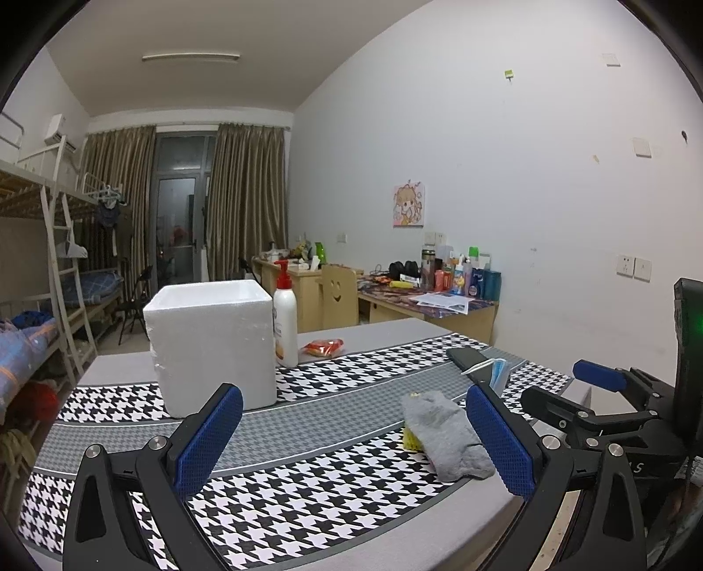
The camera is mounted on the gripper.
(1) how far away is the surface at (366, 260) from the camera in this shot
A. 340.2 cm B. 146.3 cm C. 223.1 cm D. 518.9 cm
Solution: C
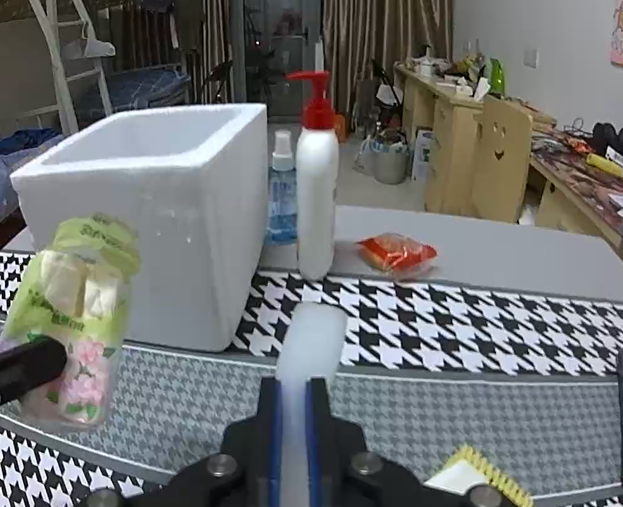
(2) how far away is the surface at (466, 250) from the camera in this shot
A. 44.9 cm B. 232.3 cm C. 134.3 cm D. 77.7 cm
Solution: A
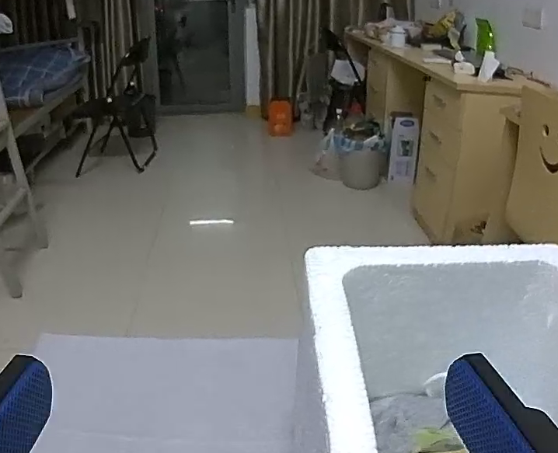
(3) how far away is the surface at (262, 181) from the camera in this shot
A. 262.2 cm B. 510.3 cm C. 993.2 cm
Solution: A
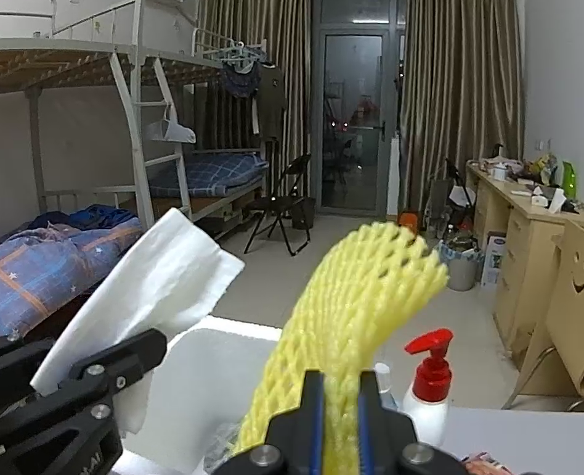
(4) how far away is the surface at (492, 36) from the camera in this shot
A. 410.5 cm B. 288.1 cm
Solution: B
